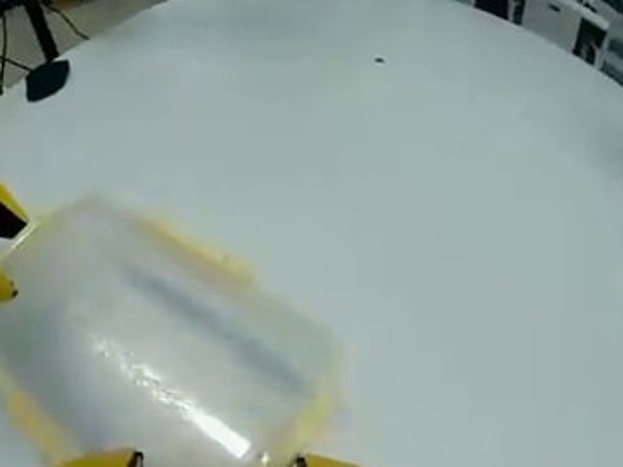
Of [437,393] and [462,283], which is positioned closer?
[437,393]

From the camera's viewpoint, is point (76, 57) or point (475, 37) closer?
point (76, 57)

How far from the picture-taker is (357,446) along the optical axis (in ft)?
0.597

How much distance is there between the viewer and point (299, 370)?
0.198 metres

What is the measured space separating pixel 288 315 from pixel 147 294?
89 millimetres

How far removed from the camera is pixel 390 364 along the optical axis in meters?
0.214

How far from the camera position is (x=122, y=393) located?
17.7 centimetres

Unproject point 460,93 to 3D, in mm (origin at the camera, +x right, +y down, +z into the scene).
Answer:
(199, -177, 439)

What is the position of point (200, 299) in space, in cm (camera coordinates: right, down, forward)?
(-6.6, 4.0, 21.9)

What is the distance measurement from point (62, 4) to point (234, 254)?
189.42 inches

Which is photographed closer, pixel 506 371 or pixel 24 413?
pixel 24 413

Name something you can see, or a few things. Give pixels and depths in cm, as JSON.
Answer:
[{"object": "yellow latch", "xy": [180, 248], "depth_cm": 24.9}]

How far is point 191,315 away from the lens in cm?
21.0

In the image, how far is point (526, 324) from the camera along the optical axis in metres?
0.239

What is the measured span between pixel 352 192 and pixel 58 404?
0.256m

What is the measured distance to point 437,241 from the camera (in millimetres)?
278

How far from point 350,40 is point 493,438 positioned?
518 mm

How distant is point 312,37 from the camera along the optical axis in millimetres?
518
